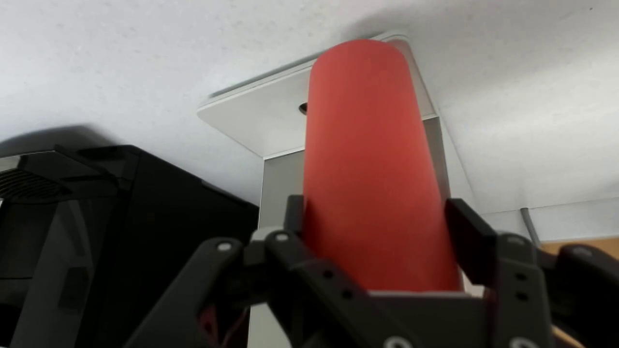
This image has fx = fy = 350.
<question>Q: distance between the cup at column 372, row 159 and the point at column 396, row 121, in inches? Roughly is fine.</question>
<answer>1</answer>
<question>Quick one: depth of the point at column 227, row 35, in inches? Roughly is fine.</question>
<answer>10</answer>
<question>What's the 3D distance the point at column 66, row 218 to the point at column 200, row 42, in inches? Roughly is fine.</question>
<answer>10</answer>
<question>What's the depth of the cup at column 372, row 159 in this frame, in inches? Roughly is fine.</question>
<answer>6</answer>
